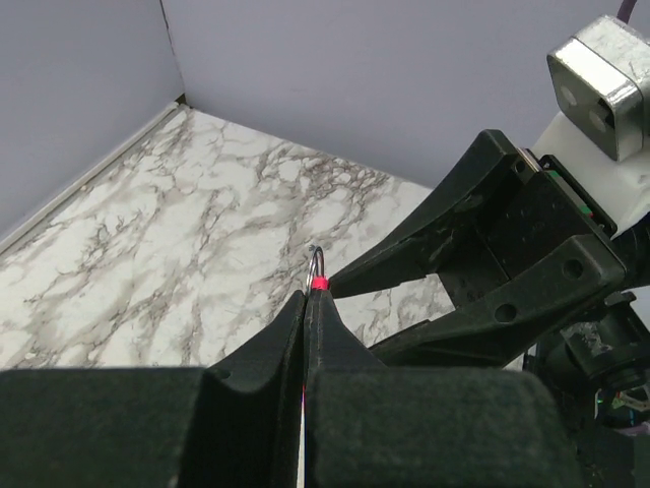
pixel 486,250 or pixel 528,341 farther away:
pixel 486,250
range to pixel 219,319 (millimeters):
520
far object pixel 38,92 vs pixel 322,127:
pixel 322,127
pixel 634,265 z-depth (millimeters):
212
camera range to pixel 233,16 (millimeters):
670
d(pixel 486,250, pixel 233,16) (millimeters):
651
